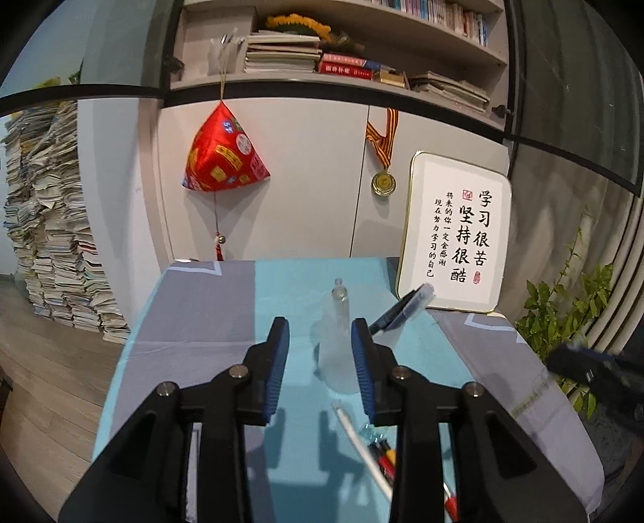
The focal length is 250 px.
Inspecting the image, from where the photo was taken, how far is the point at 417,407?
0.061 metres

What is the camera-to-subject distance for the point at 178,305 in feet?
1.017

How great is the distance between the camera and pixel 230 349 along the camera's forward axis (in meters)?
0.262

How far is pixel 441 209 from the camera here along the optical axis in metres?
0.340

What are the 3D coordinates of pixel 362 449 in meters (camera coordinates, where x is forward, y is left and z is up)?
(0.173, -0.034, -0.167)

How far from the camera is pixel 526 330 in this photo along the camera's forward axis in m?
0.427

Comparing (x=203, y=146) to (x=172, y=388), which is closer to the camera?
(x=172, y=388)

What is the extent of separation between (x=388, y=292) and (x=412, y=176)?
0.187 m

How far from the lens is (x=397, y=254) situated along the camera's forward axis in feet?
2.409

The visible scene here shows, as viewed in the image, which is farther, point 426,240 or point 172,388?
point 426,240

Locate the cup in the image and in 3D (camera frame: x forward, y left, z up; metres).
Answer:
(336, 358), at (0.213, -0.012, -0.087)

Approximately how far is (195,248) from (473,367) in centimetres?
68.1

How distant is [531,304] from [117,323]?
54.74 inches

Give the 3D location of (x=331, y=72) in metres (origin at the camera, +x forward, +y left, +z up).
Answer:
(0.461, -0.019, 0.454)

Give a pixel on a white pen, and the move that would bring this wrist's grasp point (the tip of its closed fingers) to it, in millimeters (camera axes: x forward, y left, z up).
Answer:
(362, 451), offset (41, -35, -133)

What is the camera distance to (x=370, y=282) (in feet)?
1.337

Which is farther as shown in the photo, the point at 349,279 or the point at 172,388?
the point at 349,279

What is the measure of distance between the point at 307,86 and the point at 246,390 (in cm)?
61.0

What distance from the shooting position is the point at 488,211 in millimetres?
331
